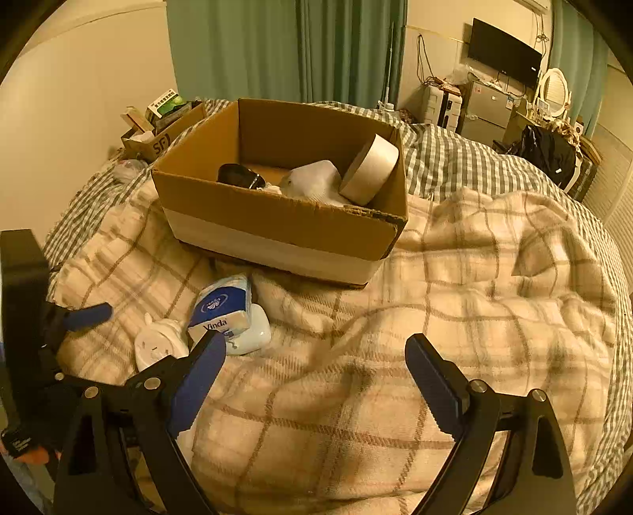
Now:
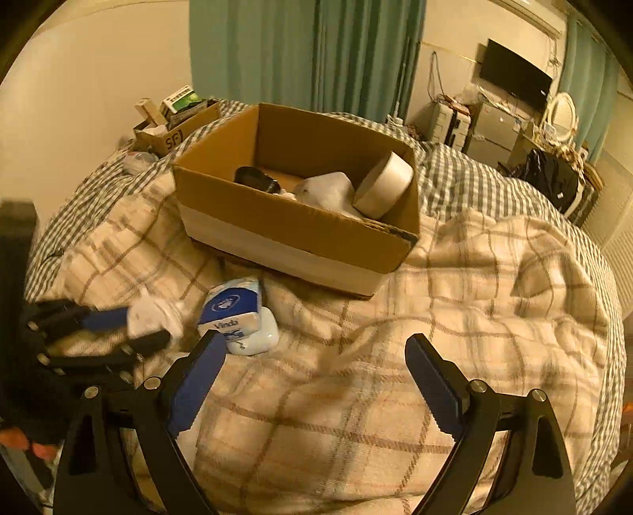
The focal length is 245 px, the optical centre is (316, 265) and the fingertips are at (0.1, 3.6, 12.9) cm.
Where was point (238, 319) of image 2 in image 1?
[226, 319]
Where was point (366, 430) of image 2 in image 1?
[357, 427]
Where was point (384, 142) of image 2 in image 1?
[369, 125]
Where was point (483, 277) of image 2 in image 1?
[481, 257]
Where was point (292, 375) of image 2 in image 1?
[284, 373]
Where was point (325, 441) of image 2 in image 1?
[316, 439]
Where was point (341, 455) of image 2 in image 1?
[332, 454]
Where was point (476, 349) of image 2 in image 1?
[476, 334]
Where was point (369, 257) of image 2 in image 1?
[357, 244]
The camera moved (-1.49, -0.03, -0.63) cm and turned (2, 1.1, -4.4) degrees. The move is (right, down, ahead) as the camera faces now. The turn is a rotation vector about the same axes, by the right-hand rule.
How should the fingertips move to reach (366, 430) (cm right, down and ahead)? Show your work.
Same point in image 1: (357, 427)
Lens distortion: too large to triangulate
Depth by eye ≈ 11.9 cm
Right of the camera ≈ 3.0 cm
Down from the camera ≈ 9.7 cm
From the fingertips = (right, down, depth) - fingertips = (3.0, 9.7, 11.9) - (0.1, 3.6, 12.9) = (2.9, 6.1, -1.0) cm
Between the fingers? no
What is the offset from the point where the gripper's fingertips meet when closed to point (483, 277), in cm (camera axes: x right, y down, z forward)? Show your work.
Same point in image 1: (481, 257)
Lens distortion: too large to triangulate
Depth by eye ≈ 24.5 cm
Right of the camera ≈ 20.1 cm
Down from the camera ≈ 1.4 cm
From the fingertips = (right, down, depth) - fingertips = (20.1, 1.4, 24.5) - (0.1, 3.6, 12.9) = (20.0, -2.2, 11.6) cm
Between the fingers? no
